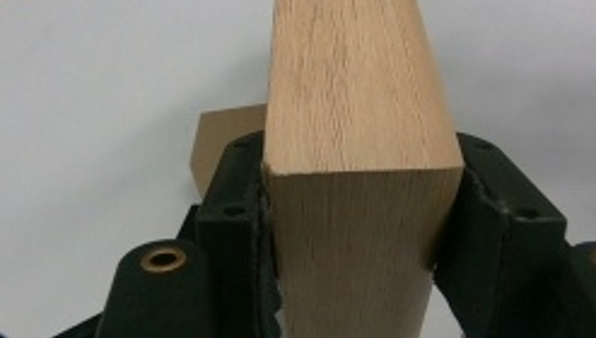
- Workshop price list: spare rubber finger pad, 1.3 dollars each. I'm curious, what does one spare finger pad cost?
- 1.3 dollars
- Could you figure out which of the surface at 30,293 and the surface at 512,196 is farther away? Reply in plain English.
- The surface at 30,293 is further.
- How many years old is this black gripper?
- Can't tell from the photo
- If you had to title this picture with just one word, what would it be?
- Grasp
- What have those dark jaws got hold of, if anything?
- A light brown wooden block
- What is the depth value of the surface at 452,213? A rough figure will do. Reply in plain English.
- Roughly 8 centimeters.
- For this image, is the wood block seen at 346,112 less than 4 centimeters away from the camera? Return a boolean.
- false
